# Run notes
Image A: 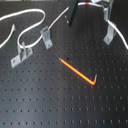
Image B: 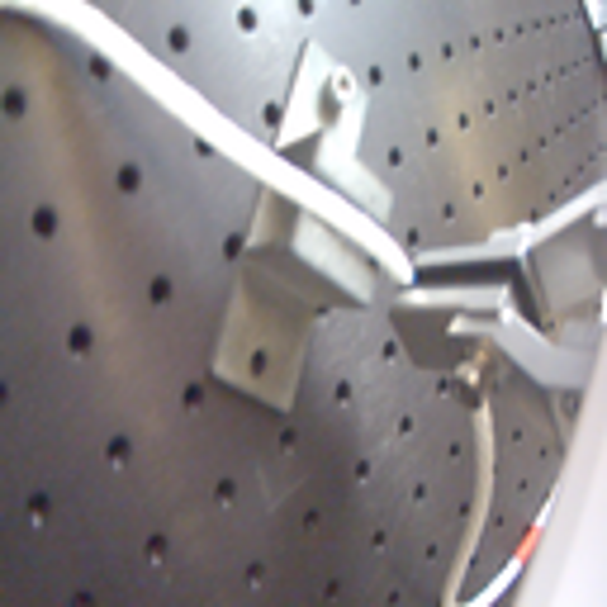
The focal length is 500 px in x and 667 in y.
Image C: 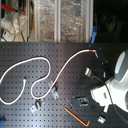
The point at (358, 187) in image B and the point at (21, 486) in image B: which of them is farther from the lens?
The point at (358, 187) in image B

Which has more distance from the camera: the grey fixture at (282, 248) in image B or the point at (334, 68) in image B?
The point at (334, 68) in image B

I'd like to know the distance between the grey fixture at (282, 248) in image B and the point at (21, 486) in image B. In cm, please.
8.1 centimetres

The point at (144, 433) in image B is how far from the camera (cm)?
12.8 centimetres

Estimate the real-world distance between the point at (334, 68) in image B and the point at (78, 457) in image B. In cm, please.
12.1 centimetres

